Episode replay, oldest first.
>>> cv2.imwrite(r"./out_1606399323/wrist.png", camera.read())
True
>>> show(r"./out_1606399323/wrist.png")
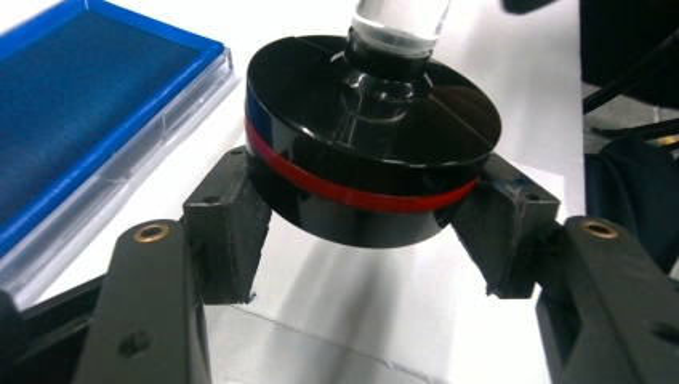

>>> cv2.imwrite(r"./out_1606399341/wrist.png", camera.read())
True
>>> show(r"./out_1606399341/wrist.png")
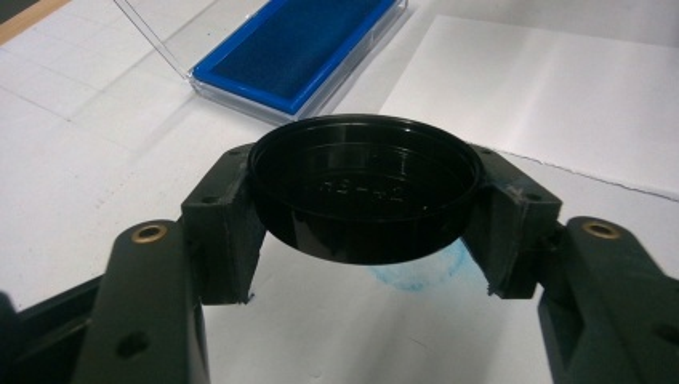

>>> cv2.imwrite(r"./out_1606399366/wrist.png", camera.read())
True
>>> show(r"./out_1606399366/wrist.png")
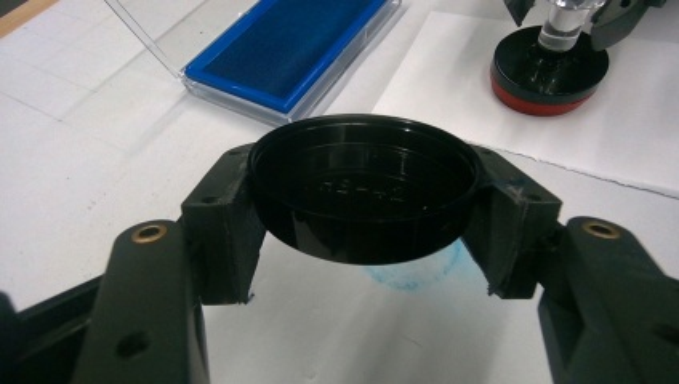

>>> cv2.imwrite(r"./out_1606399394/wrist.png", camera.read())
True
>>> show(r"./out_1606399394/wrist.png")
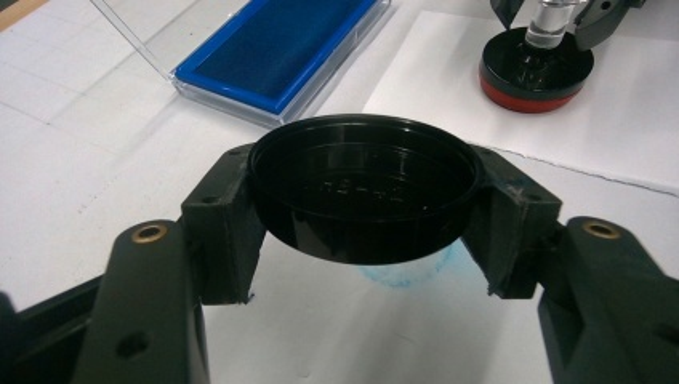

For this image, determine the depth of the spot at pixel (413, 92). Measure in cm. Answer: about 20.1 cm
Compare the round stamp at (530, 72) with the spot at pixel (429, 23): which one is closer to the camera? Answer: the round stamp at (530, 72)
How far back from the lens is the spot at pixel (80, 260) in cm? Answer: about 16.9 cm
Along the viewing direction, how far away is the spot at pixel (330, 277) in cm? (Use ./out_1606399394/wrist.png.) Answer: about 14.8 cm
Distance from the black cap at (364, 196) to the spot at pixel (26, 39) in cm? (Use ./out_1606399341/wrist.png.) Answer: about 38.5 cm
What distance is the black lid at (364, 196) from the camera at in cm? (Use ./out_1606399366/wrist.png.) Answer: about 8.5 cm
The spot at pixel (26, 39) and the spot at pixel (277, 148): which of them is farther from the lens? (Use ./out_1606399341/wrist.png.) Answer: the spot at pixel (26, 39)
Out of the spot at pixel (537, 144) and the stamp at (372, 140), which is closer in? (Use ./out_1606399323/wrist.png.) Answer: the stamp at (372, 140)
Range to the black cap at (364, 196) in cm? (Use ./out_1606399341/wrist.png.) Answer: about 8.1 cm
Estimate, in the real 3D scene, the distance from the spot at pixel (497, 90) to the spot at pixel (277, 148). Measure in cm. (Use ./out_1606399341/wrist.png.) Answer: about 16.2 cm
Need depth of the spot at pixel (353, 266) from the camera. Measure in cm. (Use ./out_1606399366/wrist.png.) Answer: about 15.0 cm
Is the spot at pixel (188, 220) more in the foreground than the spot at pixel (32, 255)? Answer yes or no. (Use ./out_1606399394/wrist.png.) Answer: yes
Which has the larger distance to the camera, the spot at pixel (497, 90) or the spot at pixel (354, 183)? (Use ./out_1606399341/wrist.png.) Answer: the spot at pixel (497, 90)
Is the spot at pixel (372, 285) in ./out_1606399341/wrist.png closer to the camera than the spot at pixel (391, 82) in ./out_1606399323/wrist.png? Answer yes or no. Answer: no
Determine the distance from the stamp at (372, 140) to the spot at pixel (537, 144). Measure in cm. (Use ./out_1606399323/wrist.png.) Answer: about 15.3 cm
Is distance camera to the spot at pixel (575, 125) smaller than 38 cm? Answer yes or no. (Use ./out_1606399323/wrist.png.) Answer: yes
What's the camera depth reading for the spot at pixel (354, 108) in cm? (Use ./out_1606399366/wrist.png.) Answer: about 20.0 cm
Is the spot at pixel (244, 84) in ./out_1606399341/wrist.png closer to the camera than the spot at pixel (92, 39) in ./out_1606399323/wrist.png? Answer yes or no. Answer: no
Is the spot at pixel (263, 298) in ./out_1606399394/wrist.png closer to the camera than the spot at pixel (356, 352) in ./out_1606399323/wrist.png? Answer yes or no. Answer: no
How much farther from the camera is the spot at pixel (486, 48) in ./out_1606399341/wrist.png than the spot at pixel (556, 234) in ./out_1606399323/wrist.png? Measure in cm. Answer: 15.4 cm
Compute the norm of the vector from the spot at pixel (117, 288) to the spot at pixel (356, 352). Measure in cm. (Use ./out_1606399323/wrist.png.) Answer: about 8.8 cm
